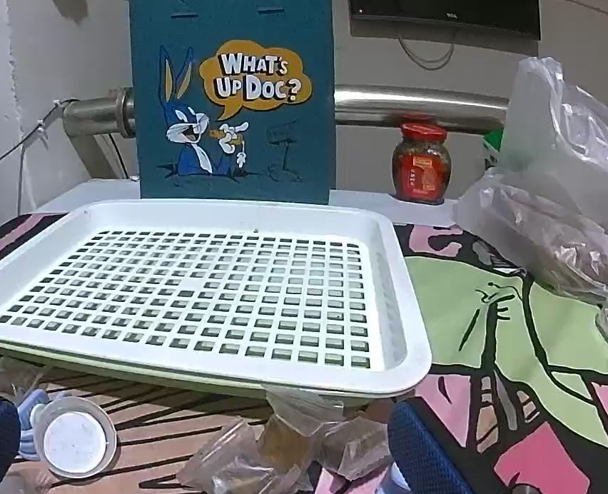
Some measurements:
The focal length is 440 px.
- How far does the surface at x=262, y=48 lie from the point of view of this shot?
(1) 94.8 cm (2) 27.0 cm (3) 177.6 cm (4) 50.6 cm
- 4
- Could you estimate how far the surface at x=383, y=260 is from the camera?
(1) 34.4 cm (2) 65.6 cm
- 1
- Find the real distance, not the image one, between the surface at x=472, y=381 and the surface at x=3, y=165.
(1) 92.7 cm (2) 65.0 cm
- 2
